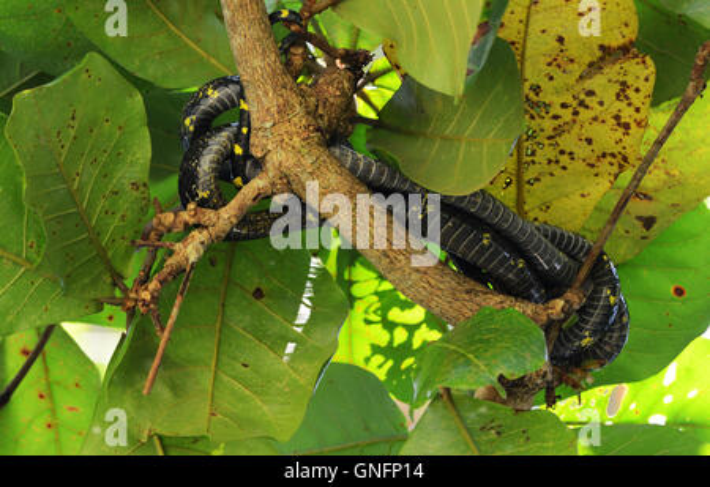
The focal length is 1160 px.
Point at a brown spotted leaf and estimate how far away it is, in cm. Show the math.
Location: (84, 172)
Edges: (84, 59), (93, 295)
Apparent size = √((93 - 84)² + (295 - 59)²) = 236 px
Real size ≈ 19.5 cm
Distance = focal length × real size / apparent size = 1160 × 19.5 / 236 = 95.8 cm
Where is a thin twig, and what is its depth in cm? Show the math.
Location: (168, 330)
Edges: (144, 394), (193, 263)
Apparent size = √((193 - 144)² + (394 - 263)²) = 140 px
Real size ≈ 10.7 cm
Distance = focal length × real size / apparent size = 1160 × 10.7 / 140 = 88.7 cm
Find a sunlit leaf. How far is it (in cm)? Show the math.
Location: (455, 128)
Edges: (396, 159), (518, 92)
Apparent size = √((518 - 396)² + (159 - 92)²) = 139 px
Real size ≈ 11.7 cm
Distance = focal length × real size / apparent size = 1160 × 11.7 / 139 = 97.6 cm
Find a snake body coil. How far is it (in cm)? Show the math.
Location: (459, 224)
Edges: (185, 120), (627, 312)
Apparent size = √((627 - 185)² + (312 - 120)²) = 482 px
Real size ≈ 43.0 cm
Distance = focal length × real size / apparent size = 1160 × 43.0 / 482 = 103.5 cm
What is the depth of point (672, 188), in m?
1.134
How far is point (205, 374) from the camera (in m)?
1.066
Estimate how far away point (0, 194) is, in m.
0.994
